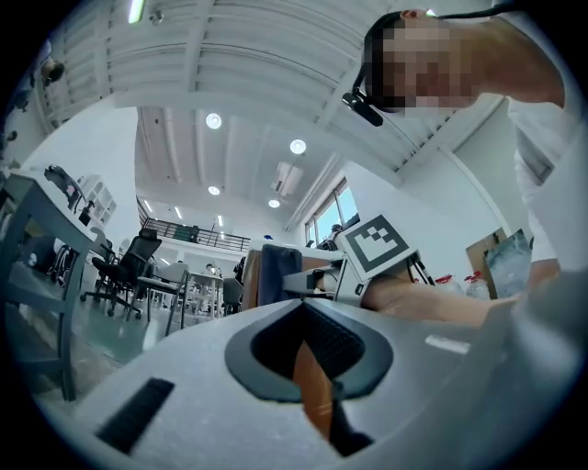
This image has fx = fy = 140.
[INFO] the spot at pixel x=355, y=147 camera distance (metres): 1.92
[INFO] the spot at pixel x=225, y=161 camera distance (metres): 5.65
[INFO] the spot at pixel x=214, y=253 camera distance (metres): 5.85
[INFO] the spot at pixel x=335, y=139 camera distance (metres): 1.78
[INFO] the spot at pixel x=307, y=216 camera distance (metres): 6.66
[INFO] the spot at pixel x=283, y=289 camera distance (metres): 0.22
